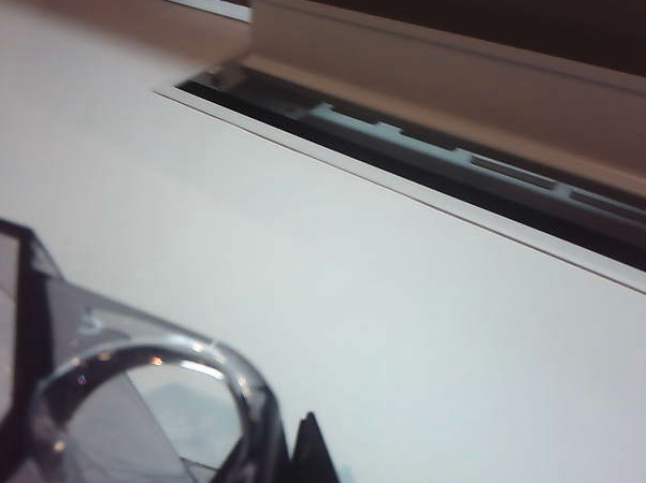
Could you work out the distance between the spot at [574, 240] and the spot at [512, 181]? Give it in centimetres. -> 5.8 centimetres
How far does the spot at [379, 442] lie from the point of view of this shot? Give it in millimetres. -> 185 millimetres
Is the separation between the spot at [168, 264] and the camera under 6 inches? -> no
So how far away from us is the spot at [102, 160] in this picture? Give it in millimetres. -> 338 millimetres
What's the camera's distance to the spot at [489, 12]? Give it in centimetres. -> 33.9 centimetres
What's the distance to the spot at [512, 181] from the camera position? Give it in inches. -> 11.8 inches
